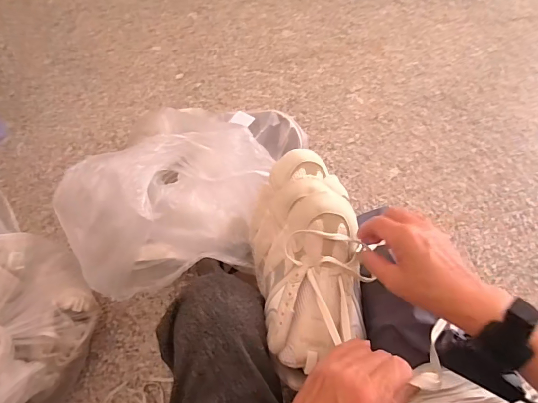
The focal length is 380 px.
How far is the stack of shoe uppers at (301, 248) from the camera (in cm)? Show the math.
Edge pixels: (291, 150), (323, 355)
Real size ≈ 24.9 cm
Size in the image = √((323 - 291)² + (355 - 150)²) = 207 px
Distance = focal length · real size / size in the image = 380 · 24.9 / 207 = 45.7 cm
